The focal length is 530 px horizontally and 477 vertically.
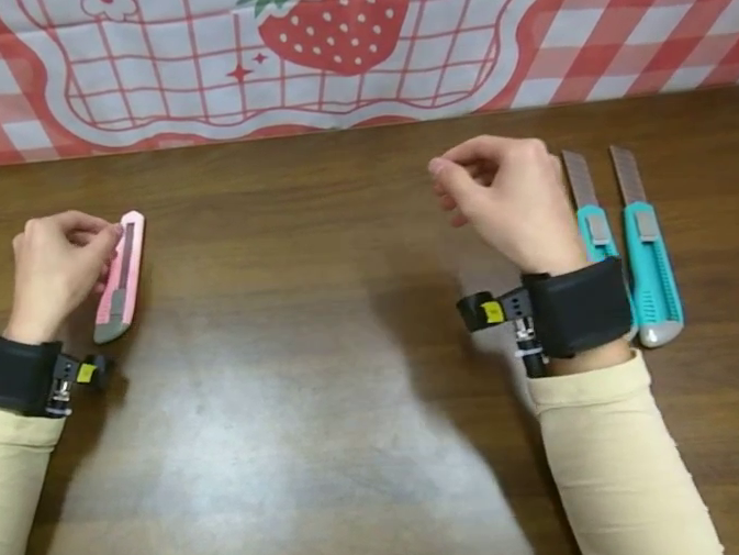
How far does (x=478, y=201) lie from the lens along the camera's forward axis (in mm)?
382

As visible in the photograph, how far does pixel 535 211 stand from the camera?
1.214ft

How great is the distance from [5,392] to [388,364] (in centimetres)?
30.9

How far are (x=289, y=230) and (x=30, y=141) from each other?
1.000ft

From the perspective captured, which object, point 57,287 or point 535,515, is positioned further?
point 535,515

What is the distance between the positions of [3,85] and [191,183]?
20.6 centimetres

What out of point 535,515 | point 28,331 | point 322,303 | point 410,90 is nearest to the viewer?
point 28,331

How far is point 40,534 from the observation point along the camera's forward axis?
0.371 m

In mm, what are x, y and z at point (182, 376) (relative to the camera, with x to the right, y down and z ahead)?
(-167, 99, 453)

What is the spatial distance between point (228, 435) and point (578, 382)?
0.266 m

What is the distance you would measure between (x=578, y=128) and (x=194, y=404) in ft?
1.643

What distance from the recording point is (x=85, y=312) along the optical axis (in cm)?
45.8

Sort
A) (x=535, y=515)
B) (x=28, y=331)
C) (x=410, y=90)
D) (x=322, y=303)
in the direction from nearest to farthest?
1. (x=28, y=331)
2. (x=535, y=515)
3. (x=322, y=303)
4. (x=410, y=90)

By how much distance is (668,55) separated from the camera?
0.619 metres

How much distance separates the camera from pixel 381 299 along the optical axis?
50.8 centimetres

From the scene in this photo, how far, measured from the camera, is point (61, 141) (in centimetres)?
54.0

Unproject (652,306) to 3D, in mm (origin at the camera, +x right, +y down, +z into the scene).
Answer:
(235, 30, 521)

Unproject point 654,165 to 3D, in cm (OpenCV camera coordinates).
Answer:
(26.9, -11.8, 60.5)

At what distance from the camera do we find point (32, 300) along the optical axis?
349 millimetres

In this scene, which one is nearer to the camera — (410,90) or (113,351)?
(113,351)

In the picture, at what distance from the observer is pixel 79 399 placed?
43.1 centimetres

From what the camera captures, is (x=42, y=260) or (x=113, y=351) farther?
(x=113, y=351)

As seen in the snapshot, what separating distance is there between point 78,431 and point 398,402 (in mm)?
281
